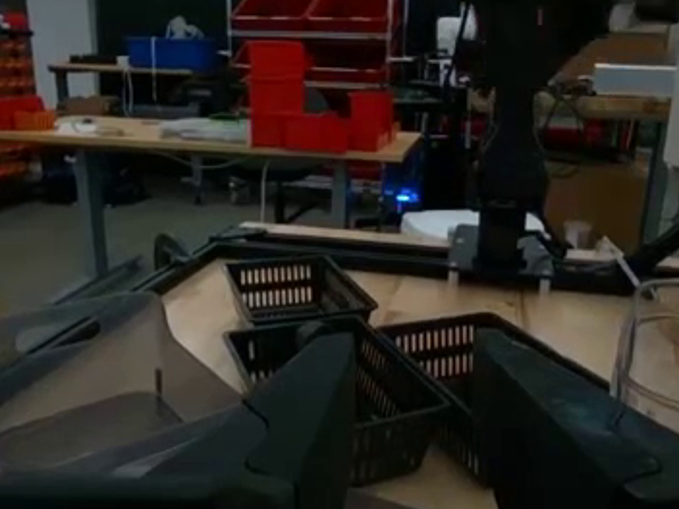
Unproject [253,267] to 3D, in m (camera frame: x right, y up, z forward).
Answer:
(-0.089, -0.013, 0.665)

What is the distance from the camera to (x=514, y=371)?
0.09 metres

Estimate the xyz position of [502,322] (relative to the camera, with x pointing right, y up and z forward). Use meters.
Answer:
(0.133, -0.056, 0.504)

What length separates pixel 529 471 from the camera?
80 millimetres

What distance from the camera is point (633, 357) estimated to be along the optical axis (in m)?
0.56

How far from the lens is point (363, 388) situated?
0.49 m

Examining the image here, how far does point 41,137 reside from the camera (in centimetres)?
255.0

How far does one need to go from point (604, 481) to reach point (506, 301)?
65.1 cm

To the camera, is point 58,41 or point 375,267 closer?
point 375,267

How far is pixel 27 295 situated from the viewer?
2919mm

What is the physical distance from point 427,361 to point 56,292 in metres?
2.82

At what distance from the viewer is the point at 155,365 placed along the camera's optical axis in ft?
1.62

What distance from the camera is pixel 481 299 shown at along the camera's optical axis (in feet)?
2.28

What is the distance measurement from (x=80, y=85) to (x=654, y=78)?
430.3 cm

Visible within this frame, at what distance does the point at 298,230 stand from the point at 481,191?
314mm

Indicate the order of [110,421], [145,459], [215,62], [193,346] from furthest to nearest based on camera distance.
[215,62] → [193,346] → [110,421] → [145,459]

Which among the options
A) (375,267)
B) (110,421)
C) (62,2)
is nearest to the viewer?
(110,421)

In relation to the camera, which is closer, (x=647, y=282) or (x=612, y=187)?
(x=647, y=282)

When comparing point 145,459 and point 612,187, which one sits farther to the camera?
point 612,187

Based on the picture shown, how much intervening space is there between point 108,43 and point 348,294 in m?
5.31

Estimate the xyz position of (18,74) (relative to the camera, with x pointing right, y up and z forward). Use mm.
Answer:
(-2286, 1287, 4533)

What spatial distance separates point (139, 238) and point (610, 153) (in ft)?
8.42

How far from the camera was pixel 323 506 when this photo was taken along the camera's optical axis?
0.241ft
